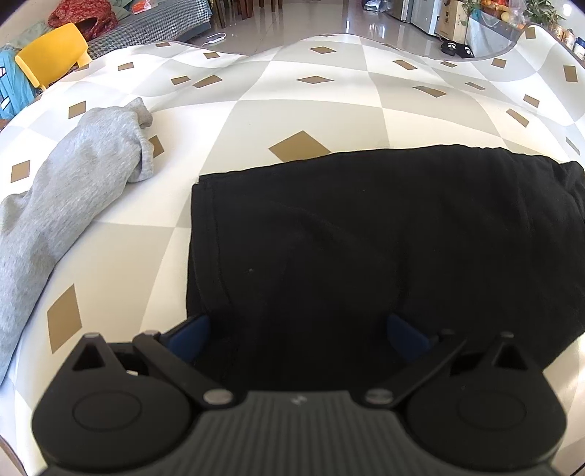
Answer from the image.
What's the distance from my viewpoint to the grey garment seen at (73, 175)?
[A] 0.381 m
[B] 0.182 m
B
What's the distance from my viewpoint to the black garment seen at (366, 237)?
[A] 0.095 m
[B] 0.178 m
B
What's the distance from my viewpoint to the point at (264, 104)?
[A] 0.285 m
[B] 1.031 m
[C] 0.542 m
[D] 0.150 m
A
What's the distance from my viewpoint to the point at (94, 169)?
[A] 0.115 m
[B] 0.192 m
B
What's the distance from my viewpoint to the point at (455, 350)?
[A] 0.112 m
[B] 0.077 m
B
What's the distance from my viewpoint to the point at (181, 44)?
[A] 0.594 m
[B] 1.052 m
A
